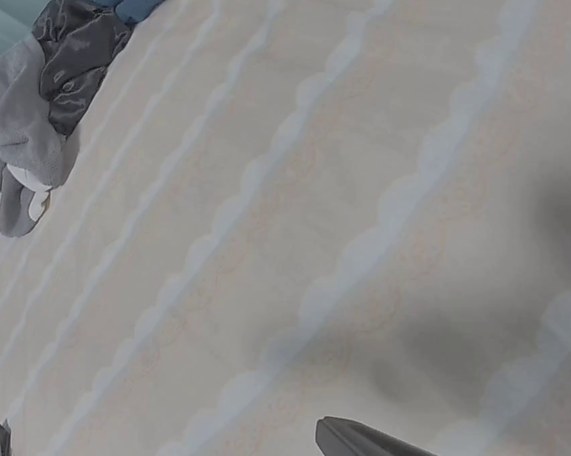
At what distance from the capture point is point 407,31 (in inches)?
6.86

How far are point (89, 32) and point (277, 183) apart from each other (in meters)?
0.35

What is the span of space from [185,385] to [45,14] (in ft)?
1.55

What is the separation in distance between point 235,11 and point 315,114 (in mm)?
146

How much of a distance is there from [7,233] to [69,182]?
138 millimetres

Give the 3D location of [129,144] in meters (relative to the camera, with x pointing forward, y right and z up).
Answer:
(0.279, -0.130, 0.075)

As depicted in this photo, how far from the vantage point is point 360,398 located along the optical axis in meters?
0.13

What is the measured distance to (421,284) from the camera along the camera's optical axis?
135 mm

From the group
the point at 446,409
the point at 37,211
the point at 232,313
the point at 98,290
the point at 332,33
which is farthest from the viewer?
the point at 37,211

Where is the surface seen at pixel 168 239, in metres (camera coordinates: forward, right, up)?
(0.213, -0.073, -0.007)

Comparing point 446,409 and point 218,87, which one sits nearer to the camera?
point 446,409

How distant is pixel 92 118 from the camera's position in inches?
13.65

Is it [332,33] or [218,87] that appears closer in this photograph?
[332,33]

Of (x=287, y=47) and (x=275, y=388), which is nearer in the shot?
(x=275, y=388)

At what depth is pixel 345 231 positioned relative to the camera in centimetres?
15.8

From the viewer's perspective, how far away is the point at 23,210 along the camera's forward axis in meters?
0.36

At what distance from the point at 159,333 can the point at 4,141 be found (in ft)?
1.03

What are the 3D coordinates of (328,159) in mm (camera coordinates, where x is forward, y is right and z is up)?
(175, 21, 32)

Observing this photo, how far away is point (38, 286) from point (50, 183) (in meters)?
0.12

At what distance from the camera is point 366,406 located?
127 millimetres

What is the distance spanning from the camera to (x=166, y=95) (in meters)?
0.27

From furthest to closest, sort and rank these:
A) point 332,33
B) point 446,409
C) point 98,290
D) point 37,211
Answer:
1. point 37,211
2. point 98,290
3. point 332,33
4. point 446,409

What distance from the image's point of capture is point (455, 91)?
15.2 centimetres
